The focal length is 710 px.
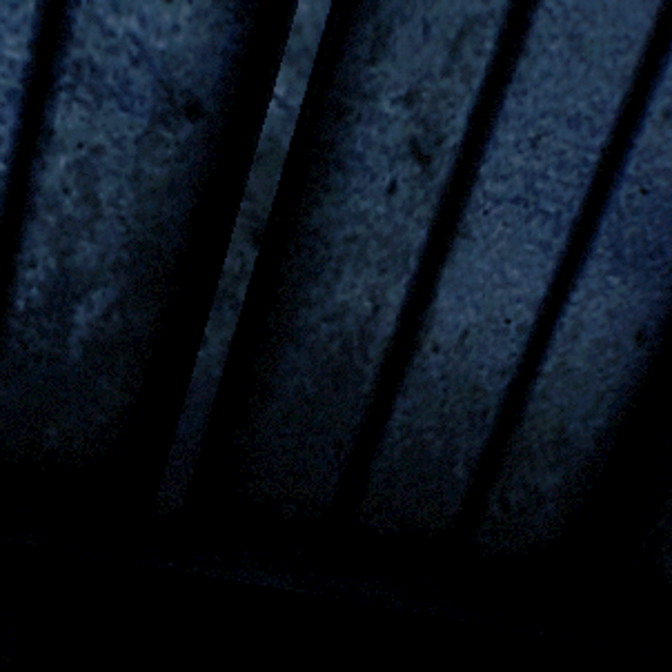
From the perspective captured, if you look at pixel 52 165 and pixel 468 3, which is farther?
pixel 468 3

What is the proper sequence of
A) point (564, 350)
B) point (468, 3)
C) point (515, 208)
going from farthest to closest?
point (564, 350), point (515, 208), point (468, 3)

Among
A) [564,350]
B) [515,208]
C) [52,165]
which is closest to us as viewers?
[52,165]

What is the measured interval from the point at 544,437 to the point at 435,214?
0.77 metres

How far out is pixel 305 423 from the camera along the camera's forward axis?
201 cm

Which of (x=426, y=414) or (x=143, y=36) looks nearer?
(x=143, y=36)

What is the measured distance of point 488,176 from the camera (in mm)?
2032

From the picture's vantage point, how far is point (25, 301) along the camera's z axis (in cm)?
171

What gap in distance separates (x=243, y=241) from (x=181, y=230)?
0.60 ft

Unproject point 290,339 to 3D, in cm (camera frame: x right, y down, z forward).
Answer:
(-13, 1, 195)

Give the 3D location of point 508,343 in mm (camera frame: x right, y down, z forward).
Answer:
(481, 32, 2158)

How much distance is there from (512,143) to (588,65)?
0.88 ft

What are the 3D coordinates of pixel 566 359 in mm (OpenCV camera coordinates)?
(661, 80, 2230)

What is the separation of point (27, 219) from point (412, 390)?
3.75 feet

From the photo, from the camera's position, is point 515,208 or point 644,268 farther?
point 644,268

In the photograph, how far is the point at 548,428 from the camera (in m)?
2.26

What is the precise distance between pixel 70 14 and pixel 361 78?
714 millimetres

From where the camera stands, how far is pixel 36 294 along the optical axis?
1.72 metres

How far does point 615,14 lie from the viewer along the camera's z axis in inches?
80.7

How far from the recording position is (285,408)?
199 centimetres

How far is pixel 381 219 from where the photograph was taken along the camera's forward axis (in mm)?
1963

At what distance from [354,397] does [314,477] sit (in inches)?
10.3

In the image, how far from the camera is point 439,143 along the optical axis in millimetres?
1970
